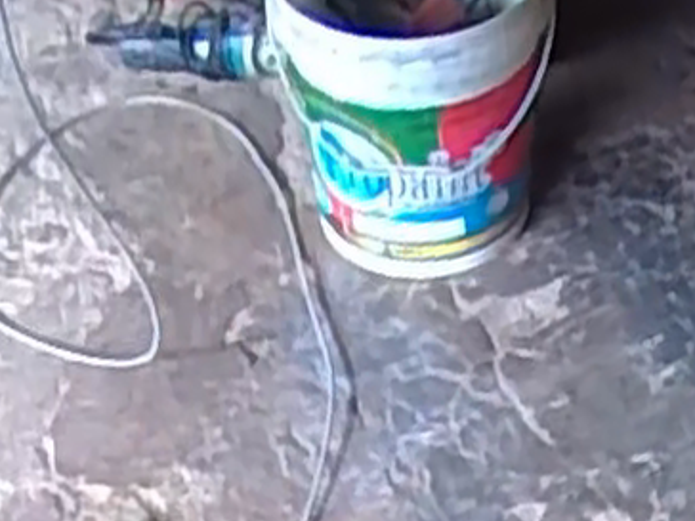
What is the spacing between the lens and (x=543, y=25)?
163.2 cm

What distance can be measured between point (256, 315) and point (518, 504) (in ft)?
1.349

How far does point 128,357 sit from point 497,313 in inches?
17.18

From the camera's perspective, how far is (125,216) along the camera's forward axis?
1.871 metres

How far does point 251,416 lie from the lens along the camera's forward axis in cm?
161.1

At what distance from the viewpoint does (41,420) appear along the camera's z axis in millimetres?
1629

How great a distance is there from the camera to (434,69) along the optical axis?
1.554 meters

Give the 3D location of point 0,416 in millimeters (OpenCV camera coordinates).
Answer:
(-387, 176, 1651)

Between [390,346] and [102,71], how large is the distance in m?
0.689

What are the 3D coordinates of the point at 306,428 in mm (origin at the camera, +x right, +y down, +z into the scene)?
(-45, 185, 1609)

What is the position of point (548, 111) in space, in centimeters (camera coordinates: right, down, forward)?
(28.0, -20.6, 202.3)

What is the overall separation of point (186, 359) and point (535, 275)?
0.437 meters

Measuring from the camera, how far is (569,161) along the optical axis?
75.36 inches

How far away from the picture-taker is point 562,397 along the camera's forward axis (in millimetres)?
1623

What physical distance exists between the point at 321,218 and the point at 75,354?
0.333 m

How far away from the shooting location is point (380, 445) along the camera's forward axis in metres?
1.583

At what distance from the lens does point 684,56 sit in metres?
2.053

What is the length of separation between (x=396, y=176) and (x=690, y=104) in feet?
1.936
